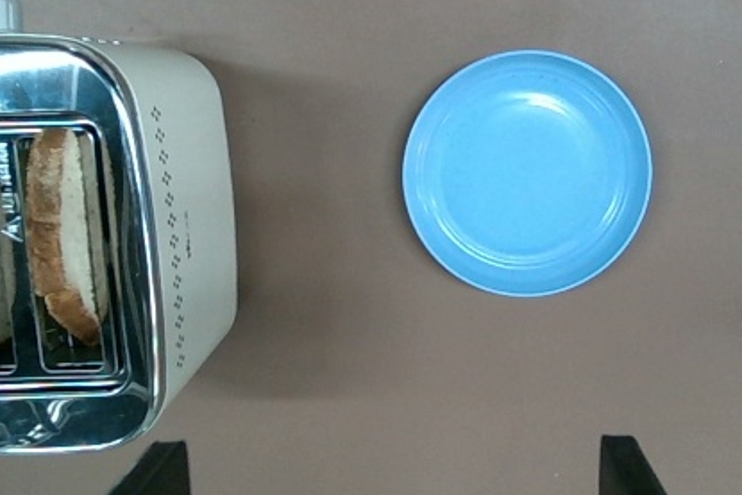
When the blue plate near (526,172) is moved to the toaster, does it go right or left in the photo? left
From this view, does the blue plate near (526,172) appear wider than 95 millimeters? yes
